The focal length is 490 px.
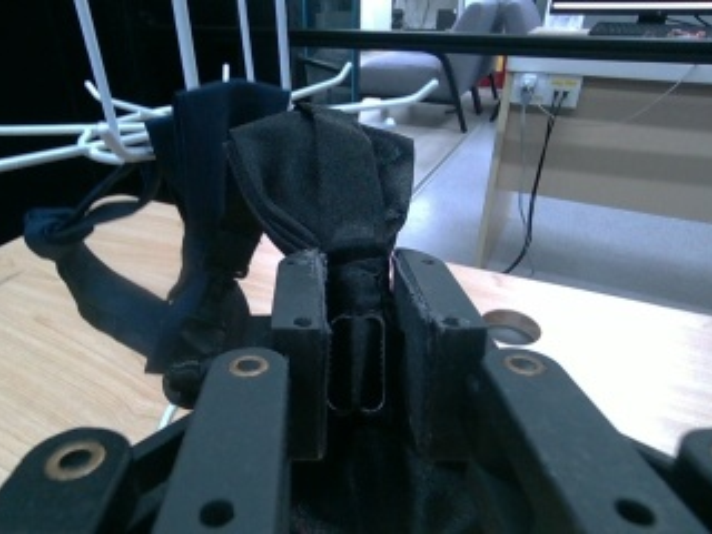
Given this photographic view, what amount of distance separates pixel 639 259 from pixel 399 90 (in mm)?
1783

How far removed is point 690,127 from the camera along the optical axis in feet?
4.072

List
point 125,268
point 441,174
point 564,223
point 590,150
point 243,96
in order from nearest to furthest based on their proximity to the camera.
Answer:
point 243,96, point 125,268, point 590,150, point 564,223, point 441,174

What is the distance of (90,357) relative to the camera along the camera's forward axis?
373 millimetres

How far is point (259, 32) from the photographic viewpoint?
1214 mm

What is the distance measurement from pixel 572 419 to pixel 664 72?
1414mm

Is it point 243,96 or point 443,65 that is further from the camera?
point 443,65

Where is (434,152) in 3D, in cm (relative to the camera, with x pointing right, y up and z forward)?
(43.7, 64.2, 274.9)

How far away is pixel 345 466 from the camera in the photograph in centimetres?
8.8

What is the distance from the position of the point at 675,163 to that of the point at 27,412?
147.1cm

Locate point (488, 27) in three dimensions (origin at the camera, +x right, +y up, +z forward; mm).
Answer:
(827, 1505, 3095)

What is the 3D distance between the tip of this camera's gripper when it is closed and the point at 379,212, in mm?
20

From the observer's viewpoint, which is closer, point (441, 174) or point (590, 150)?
point (590, 150)

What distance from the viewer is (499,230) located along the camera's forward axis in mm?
1669

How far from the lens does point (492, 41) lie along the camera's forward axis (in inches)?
39.37

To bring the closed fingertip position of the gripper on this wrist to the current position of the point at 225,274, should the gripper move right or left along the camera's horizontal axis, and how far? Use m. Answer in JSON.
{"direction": "left", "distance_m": 0.049}

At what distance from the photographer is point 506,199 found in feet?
5.237

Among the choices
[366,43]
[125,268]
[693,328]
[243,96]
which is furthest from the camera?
[366,43]

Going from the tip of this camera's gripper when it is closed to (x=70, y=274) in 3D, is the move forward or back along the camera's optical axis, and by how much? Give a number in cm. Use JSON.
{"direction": "forward", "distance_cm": 6.4}

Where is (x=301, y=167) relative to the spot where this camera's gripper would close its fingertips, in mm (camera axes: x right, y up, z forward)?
(-14, 31, 8)

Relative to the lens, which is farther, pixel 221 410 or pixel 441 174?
pixel 441 174

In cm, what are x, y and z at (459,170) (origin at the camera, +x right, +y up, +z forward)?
(51.9, 49.1, 249.6)

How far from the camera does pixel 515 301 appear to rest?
1.481 feet

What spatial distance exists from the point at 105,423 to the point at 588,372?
34.9cm

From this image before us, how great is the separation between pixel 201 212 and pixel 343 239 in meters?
0.075

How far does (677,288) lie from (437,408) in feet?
6.120

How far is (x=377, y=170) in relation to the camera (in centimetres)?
12.5
